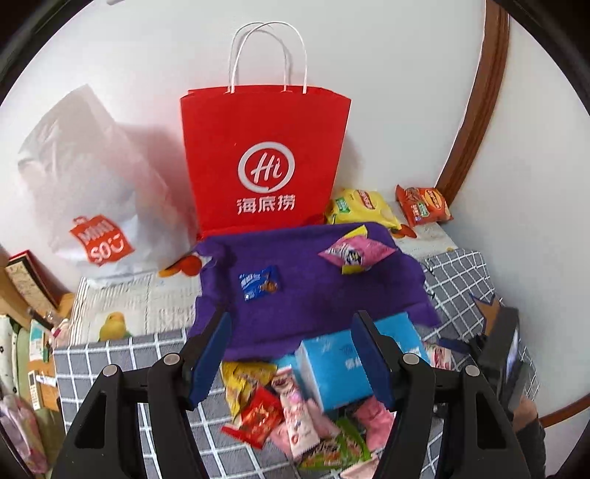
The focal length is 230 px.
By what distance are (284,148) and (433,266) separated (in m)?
0.380

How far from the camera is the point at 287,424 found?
0.622 ft

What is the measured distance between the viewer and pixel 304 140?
0.294m

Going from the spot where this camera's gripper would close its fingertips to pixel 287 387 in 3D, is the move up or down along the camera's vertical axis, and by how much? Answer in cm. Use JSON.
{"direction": "down", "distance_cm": 11.6}

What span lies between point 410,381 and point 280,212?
34.6cm

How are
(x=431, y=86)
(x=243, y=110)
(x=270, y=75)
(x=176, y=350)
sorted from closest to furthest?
(x=243, y=110)
(x=176, y=350)
(x=270, y=75)
(x=431, y=86)

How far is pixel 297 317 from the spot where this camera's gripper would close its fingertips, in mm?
199

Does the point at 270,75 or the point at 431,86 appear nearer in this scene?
the point at 270,75

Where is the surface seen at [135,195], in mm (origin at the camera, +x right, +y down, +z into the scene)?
(-199, -78, 236)

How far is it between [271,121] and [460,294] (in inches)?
18.72

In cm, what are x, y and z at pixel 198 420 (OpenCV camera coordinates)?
(-11.2, 20.1, 20.6)

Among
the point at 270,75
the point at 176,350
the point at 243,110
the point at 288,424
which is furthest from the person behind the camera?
the point at 270,75

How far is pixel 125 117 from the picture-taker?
24.6cm

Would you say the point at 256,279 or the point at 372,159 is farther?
the point at 372,159

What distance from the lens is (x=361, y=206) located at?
468mm

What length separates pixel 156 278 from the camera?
343 mm

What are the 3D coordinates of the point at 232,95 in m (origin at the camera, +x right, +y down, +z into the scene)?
(-0.070, -0.194, 0.219)

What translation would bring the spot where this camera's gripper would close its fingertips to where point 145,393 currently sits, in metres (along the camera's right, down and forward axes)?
(-0.052, 0.015, -0.072)

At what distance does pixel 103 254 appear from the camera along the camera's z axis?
0.260m

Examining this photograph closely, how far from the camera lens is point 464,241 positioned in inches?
22.29

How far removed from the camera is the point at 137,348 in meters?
0.245

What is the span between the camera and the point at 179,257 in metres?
0.370

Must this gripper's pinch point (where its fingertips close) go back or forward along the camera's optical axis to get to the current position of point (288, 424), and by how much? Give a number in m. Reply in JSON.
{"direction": "forward", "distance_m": 0.059}

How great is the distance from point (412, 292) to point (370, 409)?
21.3cm

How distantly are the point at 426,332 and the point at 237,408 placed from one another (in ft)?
1.025

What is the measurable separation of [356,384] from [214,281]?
9.10 inches
